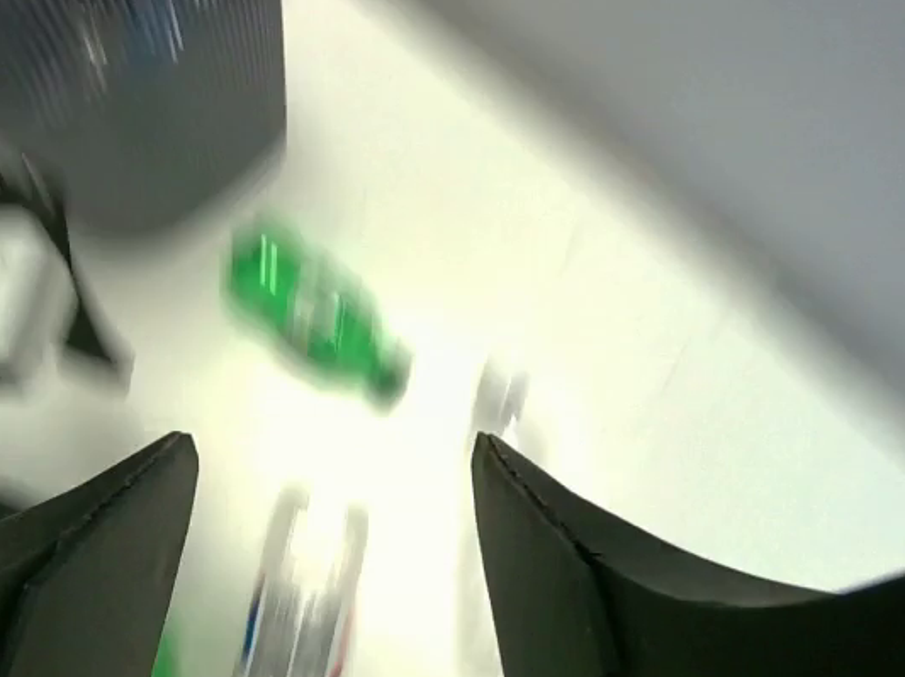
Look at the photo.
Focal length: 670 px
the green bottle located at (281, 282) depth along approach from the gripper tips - 30 cm
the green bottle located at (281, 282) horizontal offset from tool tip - 6 cm to the left
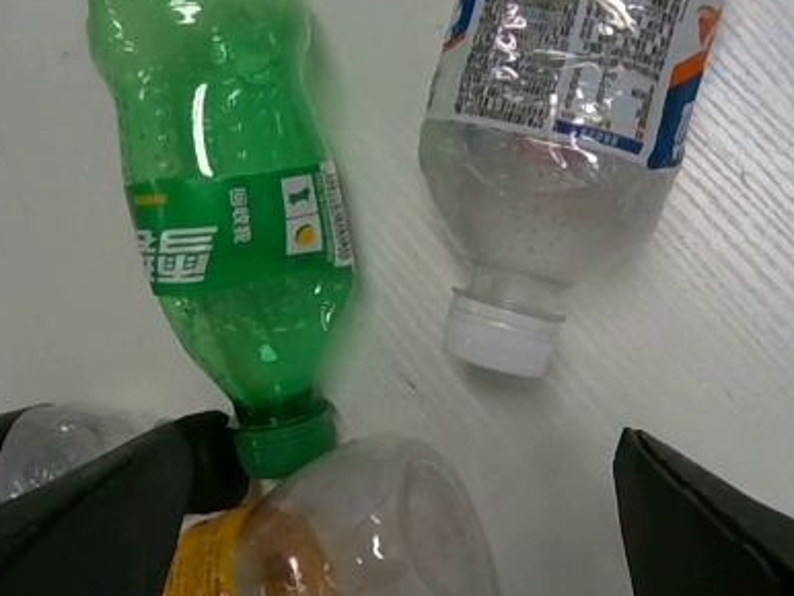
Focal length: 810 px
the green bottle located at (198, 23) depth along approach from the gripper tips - 12 cm
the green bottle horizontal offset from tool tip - 6 cm to the left
